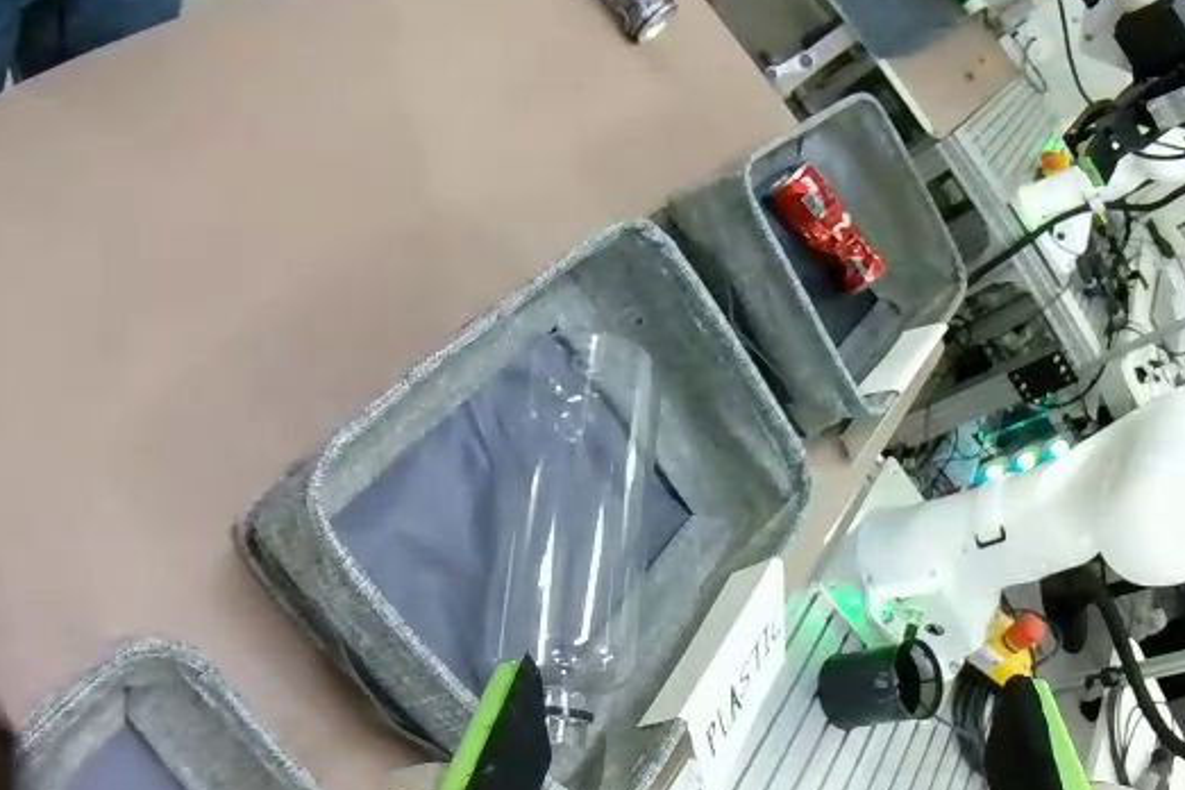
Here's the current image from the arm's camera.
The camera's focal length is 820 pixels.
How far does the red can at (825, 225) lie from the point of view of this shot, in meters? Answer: Close to 0.731 m.
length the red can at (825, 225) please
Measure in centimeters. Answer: It's 12.7 cm long.
